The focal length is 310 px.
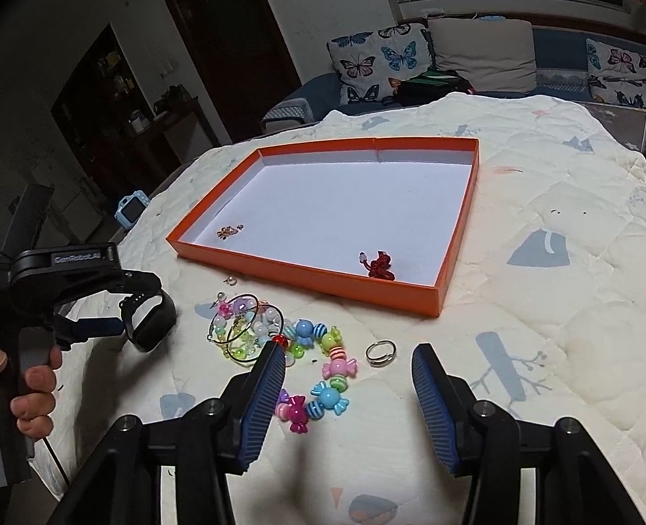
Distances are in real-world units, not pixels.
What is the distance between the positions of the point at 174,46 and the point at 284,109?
67.12 inches

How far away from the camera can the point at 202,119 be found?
2468 millimetres

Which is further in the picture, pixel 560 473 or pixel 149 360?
pixel 149 360

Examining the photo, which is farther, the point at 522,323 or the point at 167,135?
the point at 167,135

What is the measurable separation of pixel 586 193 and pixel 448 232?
0.14 metres

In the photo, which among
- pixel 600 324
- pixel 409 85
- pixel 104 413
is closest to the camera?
pixel 600 324

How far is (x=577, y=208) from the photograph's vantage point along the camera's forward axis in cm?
17.7

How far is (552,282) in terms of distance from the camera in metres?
0.15

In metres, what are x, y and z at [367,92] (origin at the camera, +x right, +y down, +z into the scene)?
(0.241, -0.993, 1.571)

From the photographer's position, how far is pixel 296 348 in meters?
0.19

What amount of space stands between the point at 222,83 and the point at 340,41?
119.5 centimetres

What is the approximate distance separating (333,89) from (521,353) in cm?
185.5

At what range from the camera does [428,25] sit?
129.7cm

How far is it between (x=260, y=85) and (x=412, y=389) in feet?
8.35

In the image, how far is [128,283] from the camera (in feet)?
0.68

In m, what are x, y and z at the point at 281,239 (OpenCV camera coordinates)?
(-0.039, -0.022, 0.287)

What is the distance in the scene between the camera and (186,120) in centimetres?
252.7

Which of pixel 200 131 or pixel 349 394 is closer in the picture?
pixel 349 394

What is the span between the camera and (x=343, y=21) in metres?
1.55

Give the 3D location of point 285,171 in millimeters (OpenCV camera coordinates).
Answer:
(-51, -121, 393)

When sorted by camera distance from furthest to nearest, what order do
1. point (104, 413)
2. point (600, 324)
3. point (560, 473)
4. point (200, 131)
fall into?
point (200, 131) → point (104, 413) → point (600, 324) → point (560, 473)

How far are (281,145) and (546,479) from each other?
0.42 metres

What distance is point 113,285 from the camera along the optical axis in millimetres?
192
